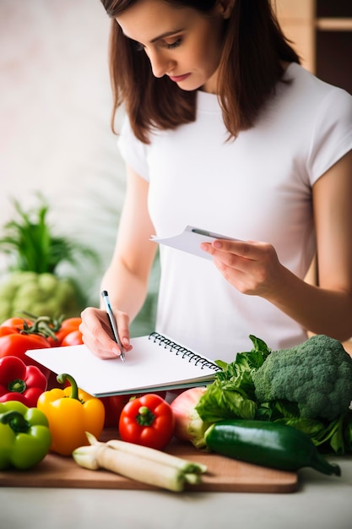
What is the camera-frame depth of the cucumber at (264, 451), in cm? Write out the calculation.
Edges: (204, 440), (340, 467)
True size parallel to the image plane ≈ 22.1 cm
Size in the image = √((340 − 204)² + (467 − 440)²) = 139 px
Focal length ≈ 700 px
Distance from the camera = focal length × true size ÷ size in the image = 700 × 22.1 ÷ 139 = 111.3 cm
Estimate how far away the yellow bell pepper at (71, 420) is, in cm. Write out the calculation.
Edges: (45, 391), (98, 437)
True size parallel to the image plane ≈ 12.4 cm
Size in the image = √((98 − 45)² + (437 − 391)²) = 70 px
Distance from the camera = focal length × true size ÷ size in the image = 700 × 12.4 ÷ 70 = 124.0 cm
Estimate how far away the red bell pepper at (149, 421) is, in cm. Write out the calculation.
Edges: (118, 424), (174, 423)
True size parallel to the image plane ≈ 9.7 cm
Size in the image = √((174 − 118)² + (424 − 423)²) = 56 px
Distance from the camera = focal length × true size ÷ size in the image = 700 × 9.7 ÷ 56 = 121.2 cm
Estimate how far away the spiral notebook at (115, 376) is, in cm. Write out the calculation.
Edges: (26, 351), (219, 371)
True size parallel to the image plane ≈ 39.2 cm
Size in the image = √((219 − 26)² + (371 − 351)²) = 194 px
Distance from the camera = focal length × true size ÷ size in the image = 700 × 39.2 ÷ 194 = 141.4 cm
